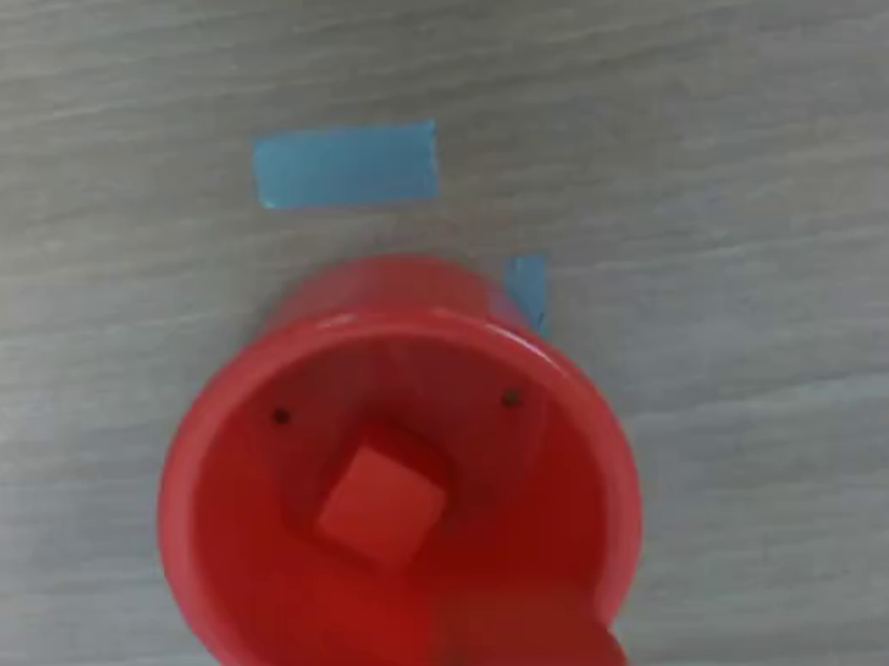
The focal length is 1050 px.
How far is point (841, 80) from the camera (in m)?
0.25
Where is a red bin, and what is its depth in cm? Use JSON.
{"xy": [236, 540], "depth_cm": 23.8}
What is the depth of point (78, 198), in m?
0.26
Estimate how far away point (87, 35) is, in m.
0.25
